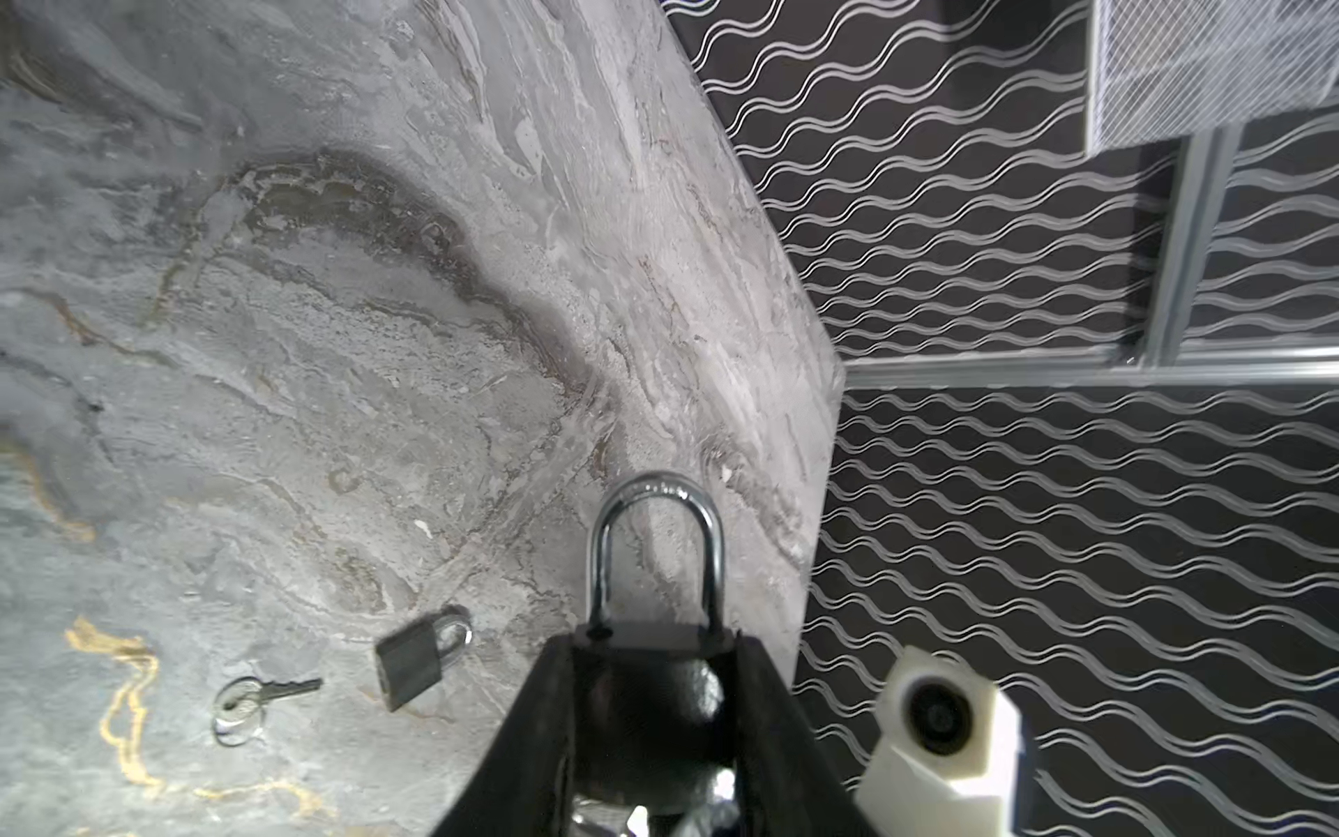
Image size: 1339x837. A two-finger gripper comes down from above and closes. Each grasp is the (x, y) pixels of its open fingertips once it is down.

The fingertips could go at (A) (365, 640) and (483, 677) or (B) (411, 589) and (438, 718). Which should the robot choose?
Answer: B

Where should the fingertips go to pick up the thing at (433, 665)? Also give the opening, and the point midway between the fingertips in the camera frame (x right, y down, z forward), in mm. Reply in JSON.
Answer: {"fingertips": [[418, 603], [439, 697]], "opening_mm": 56, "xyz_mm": [-132, 140, 270]}

